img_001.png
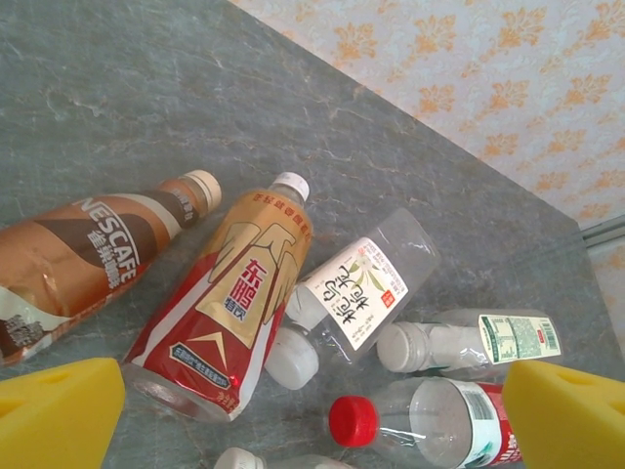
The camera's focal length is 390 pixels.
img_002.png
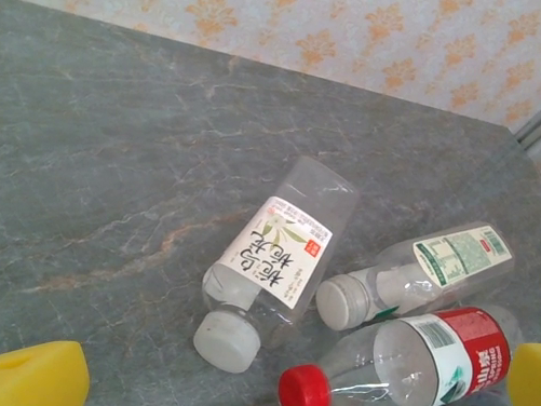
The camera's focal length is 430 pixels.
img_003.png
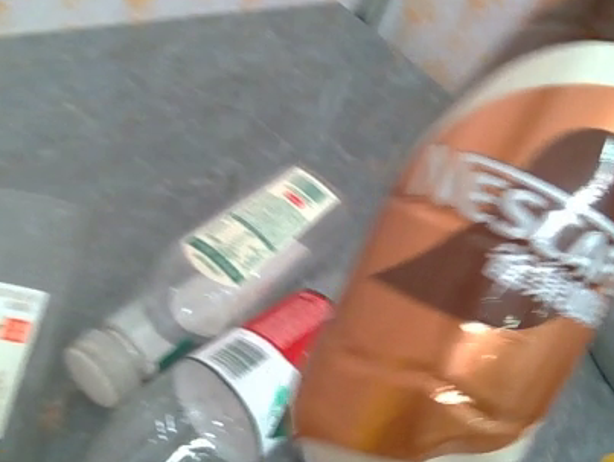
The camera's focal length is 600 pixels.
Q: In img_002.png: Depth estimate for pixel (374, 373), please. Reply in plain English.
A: That's 276 millimetres.
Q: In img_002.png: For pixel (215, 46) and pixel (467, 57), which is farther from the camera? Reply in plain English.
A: That's pixel (467, 57).
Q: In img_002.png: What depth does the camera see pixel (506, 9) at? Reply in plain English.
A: The depth is 562 millimetres.
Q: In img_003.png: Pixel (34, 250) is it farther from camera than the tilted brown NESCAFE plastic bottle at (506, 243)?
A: Yep.
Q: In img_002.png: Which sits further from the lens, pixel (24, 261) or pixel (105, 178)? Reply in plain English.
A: I'd go with pixel (105, 178).
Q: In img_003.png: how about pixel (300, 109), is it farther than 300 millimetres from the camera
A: Yep.
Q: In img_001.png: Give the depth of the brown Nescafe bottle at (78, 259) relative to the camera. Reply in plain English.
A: Roughly 184 millimetres from the viewpoint.
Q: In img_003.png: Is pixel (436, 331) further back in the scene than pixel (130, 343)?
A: Nope.
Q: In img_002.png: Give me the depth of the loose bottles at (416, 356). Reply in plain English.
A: It's 286 millimetres away.
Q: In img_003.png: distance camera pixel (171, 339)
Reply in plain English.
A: Somewhere near 324 millimetres.
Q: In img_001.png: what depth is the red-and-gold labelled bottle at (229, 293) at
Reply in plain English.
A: About 215 millimetres.
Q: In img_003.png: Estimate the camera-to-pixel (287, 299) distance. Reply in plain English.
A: Its depth is about 358 millimetres.
